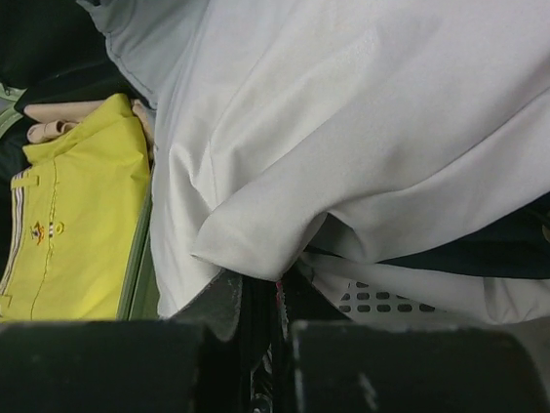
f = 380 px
[request] Between point (89, 69) and point (90, 169), what's the distance?
A) 8.2 centimeters
B) 5.8 centimeters
C) 16.7 centimeters
D) 11.7 centimeters
[reply] D) 11.7 centimeters
[request] Which one is more distant from the lens: point (28, 213) or point (426, 397)?
A) point (426, 397)
B) point (28, 213)
[reply] B) point (28, 213)
[request] how far away is point (90, 169) from the camera in this shot
A) 189.5 centimeters
B) 44.7 centimeters
C) 92.0 centimeters
D) 390.3 centimeters
[reply] B) 44.7 centimeters
